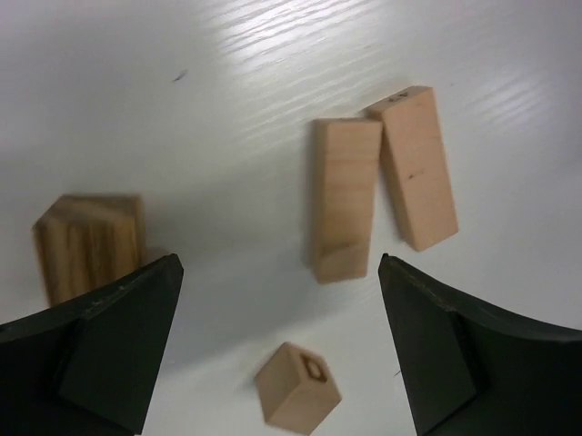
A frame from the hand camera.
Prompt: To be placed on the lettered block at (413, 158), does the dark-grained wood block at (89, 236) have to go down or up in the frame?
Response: up

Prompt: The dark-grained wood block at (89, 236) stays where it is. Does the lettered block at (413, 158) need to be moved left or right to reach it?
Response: left

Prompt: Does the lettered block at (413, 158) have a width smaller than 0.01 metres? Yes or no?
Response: no

